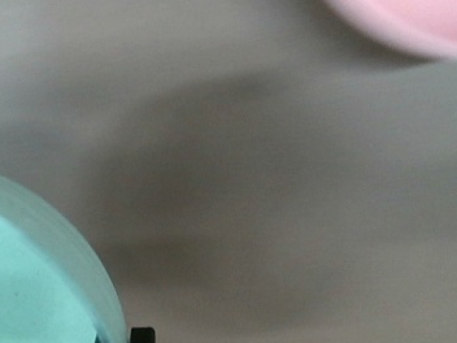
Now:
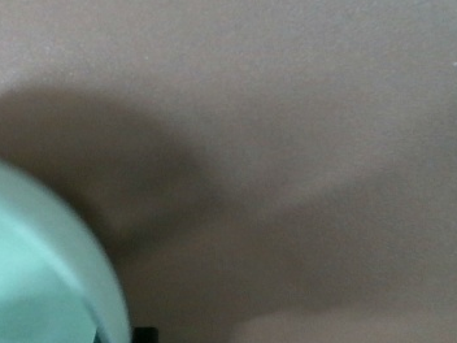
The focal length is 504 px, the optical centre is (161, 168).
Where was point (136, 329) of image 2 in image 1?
on the gripper
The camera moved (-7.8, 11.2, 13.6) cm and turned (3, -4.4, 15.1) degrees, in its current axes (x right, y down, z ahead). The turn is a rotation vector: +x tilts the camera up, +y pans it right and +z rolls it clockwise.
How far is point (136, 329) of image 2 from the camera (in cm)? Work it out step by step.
In image 1: it moves with the camera, so can't triangulate
Depth by eye ≈ 15.7 cm
